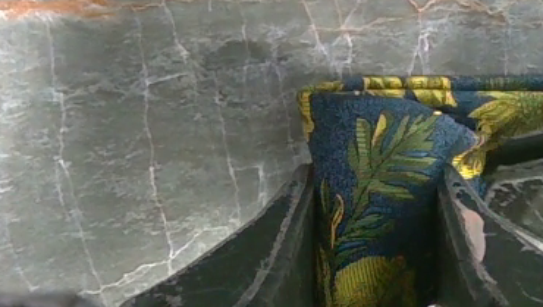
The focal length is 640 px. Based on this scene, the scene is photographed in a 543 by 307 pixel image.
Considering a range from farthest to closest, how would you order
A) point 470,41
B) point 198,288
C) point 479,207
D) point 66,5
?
point 470,41 → point 66,5 → point 479,207 → point 198,288

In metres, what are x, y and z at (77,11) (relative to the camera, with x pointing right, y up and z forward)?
(-0.042, 0.032, 0.147)

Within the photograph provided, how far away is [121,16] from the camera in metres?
0.150

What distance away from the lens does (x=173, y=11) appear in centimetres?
15.3

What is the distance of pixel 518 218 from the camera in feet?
0.518

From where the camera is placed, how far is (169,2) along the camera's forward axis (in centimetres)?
15.2

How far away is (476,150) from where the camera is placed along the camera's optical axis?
14.3 centimetres

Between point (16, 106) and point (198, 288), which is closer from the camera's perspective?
point (198, 288)

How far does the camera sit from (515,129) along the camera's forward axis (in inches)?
6.64

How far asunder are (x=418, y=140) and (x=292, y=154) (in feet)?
0.187

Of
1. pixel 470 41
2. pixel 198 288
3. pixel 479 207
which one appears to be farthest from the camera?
pixel 470 41

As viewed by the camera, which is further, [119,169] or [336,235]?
[119,169]

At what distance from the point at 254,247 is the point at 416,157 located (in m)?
0.037

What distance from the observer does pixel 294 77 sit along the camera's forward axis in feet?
0.544

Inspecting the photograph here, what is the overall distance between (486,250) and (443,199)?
25 mm

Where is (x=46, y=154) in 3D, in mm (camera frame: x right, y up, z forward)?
(-49, 0, 152)

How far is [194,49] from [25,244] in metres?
0.058

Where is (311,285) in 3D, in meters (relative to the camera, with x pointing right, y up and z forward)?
(0.007, -0.022, 0.110)

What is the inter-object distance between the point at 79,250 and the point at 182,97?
0.042 meters

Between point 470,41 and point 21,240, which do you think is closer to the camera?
point 21,240

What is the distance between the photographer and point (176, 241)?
166 millimetres

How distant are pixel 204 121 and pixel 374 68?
0.048 metres

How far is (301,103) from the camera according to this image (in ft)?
0.452
